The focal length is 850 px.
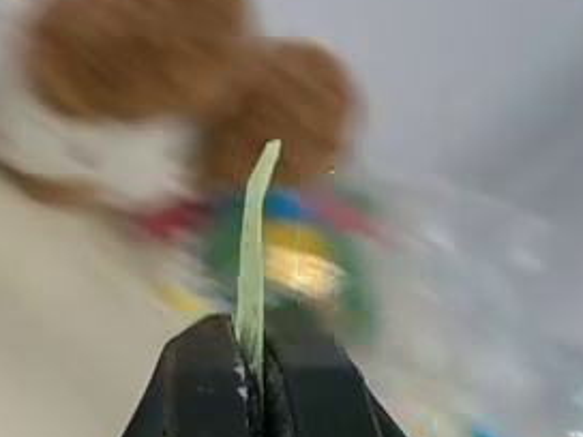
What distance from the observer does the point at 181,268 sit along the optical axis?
449 mm

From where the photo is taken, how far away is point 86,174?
15.56 inches

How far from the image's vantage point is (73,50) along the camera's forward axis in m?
0.372

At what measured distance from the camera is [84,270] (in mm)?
411

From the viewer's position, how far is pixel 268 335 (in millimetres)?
84

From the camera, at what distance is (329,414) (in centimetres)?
7.2

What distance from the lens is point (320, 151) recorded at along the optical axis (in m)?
0.385

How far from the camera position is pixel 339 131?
390 mm

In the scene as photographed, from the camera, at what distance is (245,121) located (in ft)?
1.206
